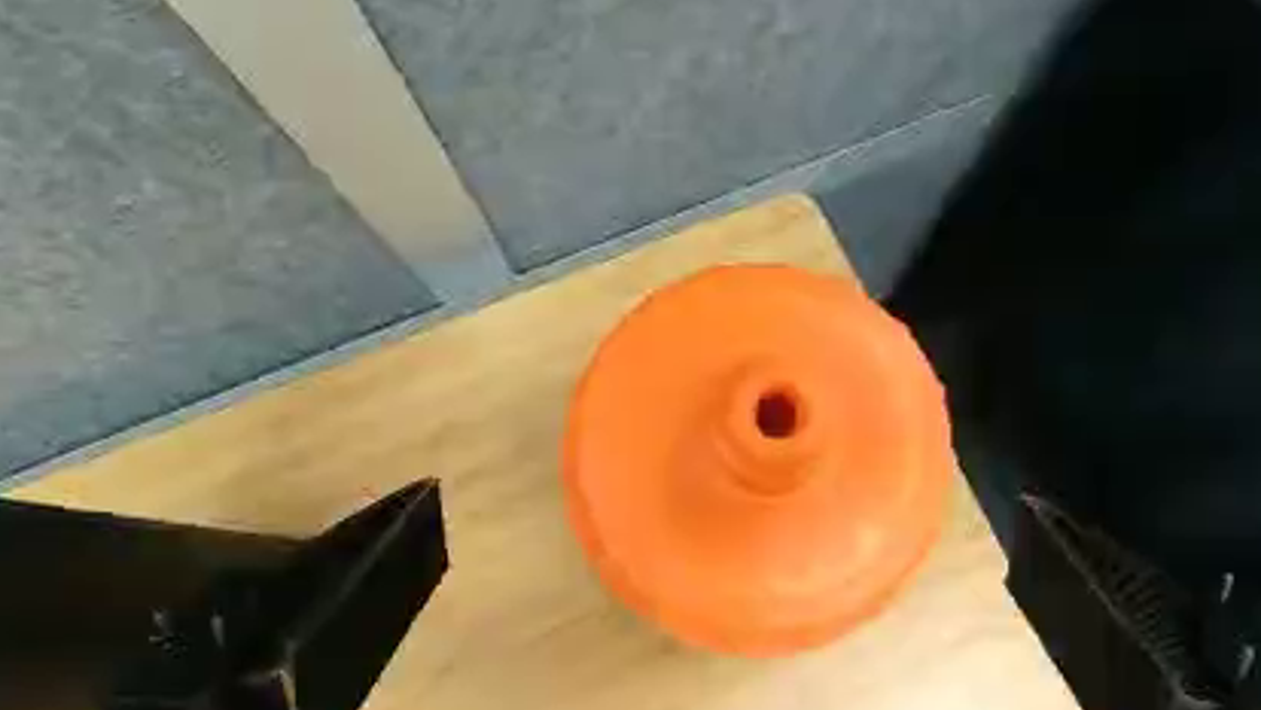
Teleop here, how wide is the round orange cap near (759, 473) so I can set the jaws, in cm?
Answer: around 6.7 cm
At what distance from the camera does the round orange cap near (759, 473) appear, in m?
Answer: around 0.108 m
